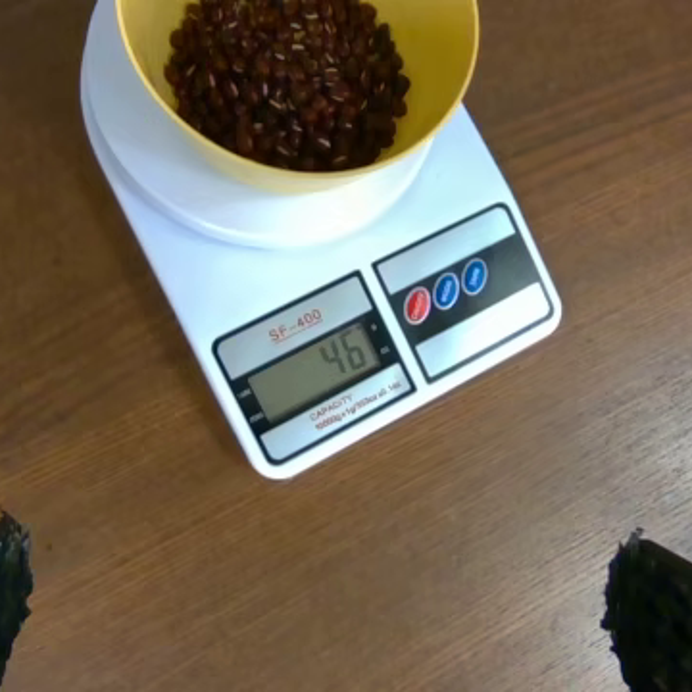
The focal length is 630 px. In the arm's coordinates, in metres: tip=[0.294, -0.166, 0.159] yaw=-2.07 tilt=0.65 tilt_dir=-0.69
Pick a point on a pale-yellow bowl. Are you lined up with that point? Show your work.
Pale-yellow bowl: pixel (433, 98)
Going straight down, the gripper lands at: (270, 497)
Offset right in the image ≈ 0.053 m
Offset up in the image ≈ 0.146 m
Image right, in the arm's axes = (cos(yaw), sin(yaw)) = (cos(-2.07), sin(-2.07)) = (-0.479, -0.878)
Image up, in the arm's axes = (-sin(yaw), cos(yaw)) = (0.878, -0.479)
Move = offset right × image right + offset up × image up = 0.053 × (-0.479, -0.878) + 0.146 × (0.878, -0.479) = (0.103, -0.116) m
Target = tip + move = (0.294, -0.166) + (0.103, -0.116) = (0.397, -0.282) m
Length of the move = √(0.103² + (-0.116)²) = 0.155 m
Lined up (within 0.02 m)? 0.155 ≥ 0.02, so no
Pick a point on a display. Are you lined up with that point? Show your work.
Display: pixel (339, 358)
Going straight down, the gripper lands at: (270, 497)
Offset right in the image ≈ 0.026 m
Offset up in the image ≈ 0.056 m
Image right, in the arm's axes = (cos(yaw), sin(yaw)) = (cos(-2.07), sin(-2.07)) = (-0.479, -0.878)
Image up, in the arm's axes = (-sin(yaw), cos(yaw)) = (0.878, -0.479)
Move = offset right × image right + offset up × image up = 0.026 × (-0.479, -0.878) + 0.056 × (0.878, -0.479) = (0.037, -0.050) m
Target = tip + move = (0.294, -0.166) + (0.037, -0.050) = (0.331, -0.216) m
Length of the move = √(0.037² + (-0.050)²) = 0.062 m
Lined up (within 0.02 m)? 0.062 ≥ 0.02, so no
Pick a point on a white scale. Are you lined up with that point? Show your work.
White scale: pixel (360, 291)
Going straight down, the gripper lands at: (270, 497)
Offset right in the image ≈ 0.034 m
Offset up in the image ≈ 0.084 m
Image right, in the arm's axes = (cos(yaw), sin(yaw)) = (cos(-2.07), sin(-2.07)) = (-0.479, -0.878)
Image up, in the arm's axes = (-sin(yaw), cos(yaw)) = (0.878, -0.479)
Move = offset right × image right + offset up × image up = 0.034 × (-0.479, -0.878) + 0.084 × (0.878, -0.479) = (0.057, -0.070) m
Target = tip + move = (0.294, -0.166) + (0.057, -0.070) = (0.351, -0.236) m
Length of the move = √(0.057² + (-0.070)²) = 0.090 m
Lined up (within 0.02 m)? 0.090 ≥ 0.02, so no
